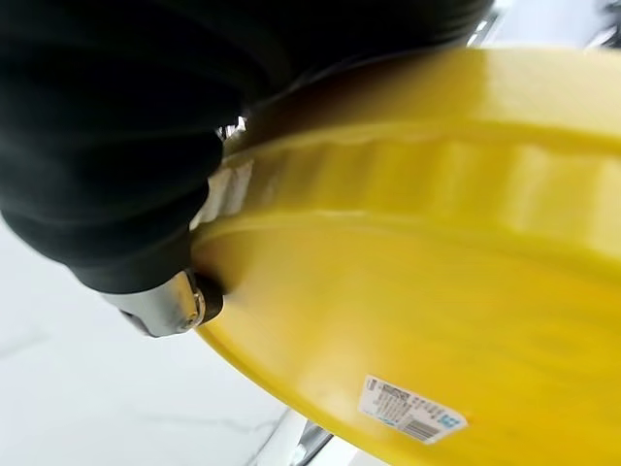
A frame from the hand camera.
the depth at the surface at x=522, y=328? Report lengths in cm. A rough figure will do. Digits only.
8

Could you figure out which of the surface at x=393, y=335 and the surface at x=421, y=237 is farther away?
surface at x=393, y=335

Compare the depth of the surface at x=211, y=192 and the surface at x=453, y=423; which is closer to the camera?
surface at x=211, y=192

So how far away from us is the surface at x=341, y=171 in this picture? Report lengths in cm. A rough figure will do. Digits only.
6

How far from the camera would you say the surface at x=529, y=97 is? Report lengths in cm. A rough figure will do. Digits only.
5

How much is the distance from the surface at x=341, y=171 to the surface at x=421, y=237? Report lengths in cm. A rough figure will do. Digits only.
2

